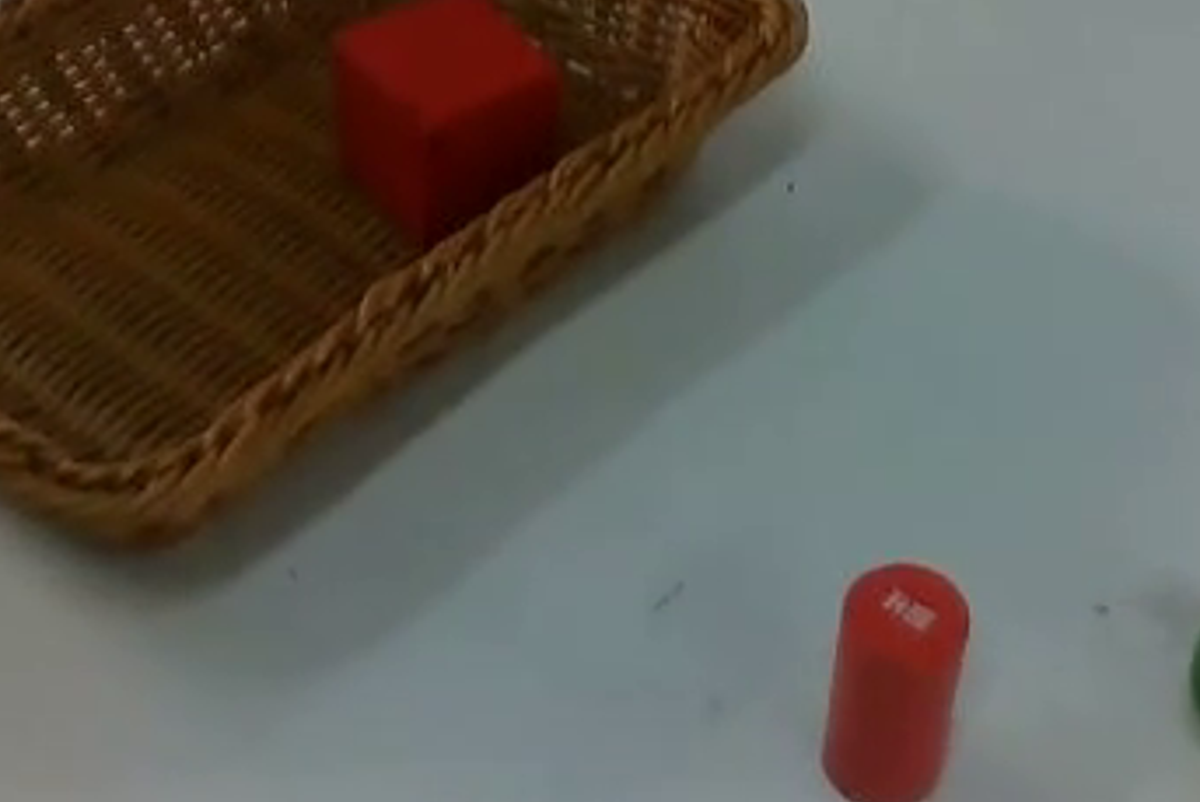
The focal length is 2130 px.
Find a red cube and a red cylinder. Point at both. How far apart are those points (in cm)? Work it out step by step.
Red cube: at (446, 106), depth: about 59.7 cm
Red cylinder: at (897, 688), depth: about 47.4 cm
Difference across the image: about 17.9 cm
Depth difference = 59.7 - 47.4 = 12.3 cm
Straight-line distance = sqrt(difference across the image^2 + depth difference^2) = sqrt(17.9^2 + 12.3^2) = 21.7 cm
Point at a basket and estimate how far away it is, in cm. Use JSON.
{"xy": [106, 471], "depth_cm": 50.8}
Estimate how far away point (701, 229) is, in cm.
66.1
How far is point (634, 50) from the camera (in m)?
0.685
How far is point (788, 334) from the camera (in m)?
0.627
